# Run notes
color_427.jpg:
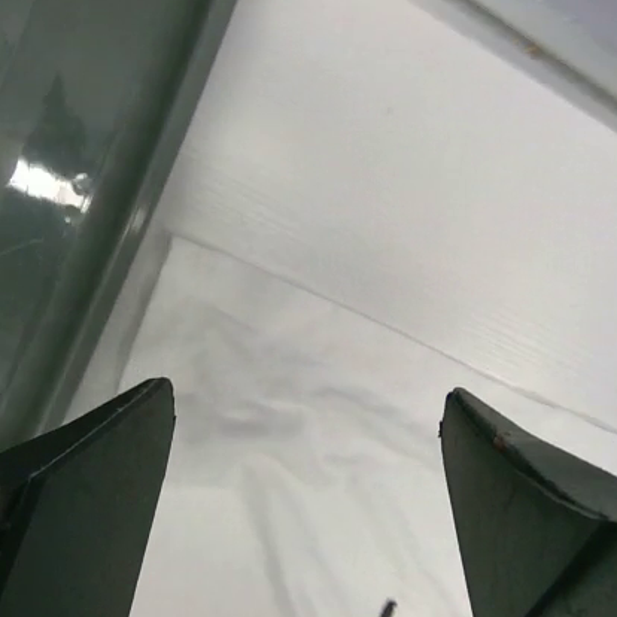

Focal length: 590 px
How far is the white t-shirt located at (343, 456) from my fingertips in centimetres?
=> 18.5cm
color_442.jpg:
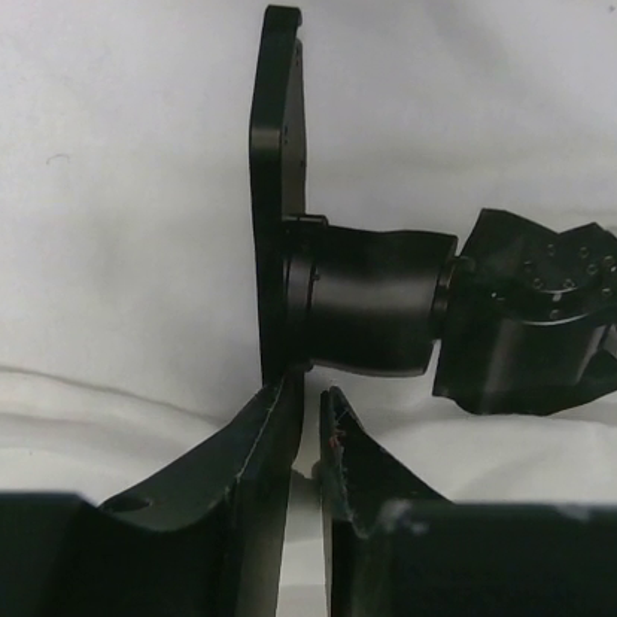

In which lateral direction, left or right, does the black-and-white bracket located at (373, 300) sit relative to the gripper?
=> right
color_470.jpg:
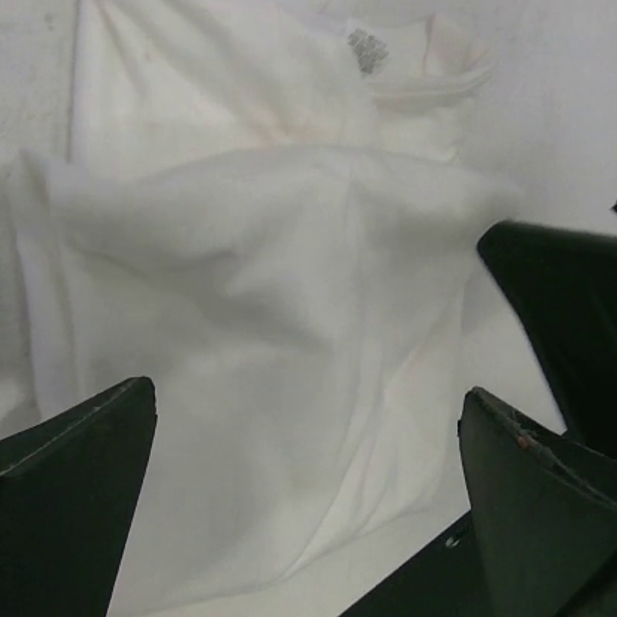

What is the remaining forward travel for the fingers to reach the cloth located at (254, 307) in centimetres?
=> 5.4cm
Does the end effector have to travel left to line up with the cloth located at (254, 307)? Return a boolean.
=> true
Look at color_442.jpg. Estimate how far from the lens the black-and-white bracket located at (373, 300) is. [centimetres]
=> 13.8cm
